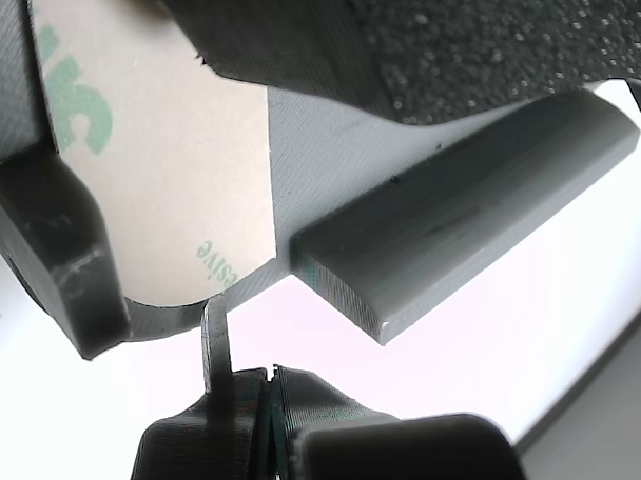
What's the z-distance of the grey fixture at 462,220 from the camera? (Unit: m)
Estimated at 0.125 meters.
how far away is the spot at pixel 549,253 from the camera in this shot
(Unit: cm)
Its depth is about 38.2 centimeters.
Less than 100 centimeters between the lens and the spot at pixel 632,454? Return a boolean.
true
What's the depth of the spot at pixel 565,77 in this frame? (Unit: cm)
The camera is 6.1 centimeters from the spot at pixel 565,77.
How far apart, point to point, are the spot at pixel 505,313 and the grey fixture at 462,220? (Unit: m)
roughly 0.270 meters
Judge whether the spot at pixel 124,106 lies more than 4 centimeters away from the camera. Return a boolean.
true
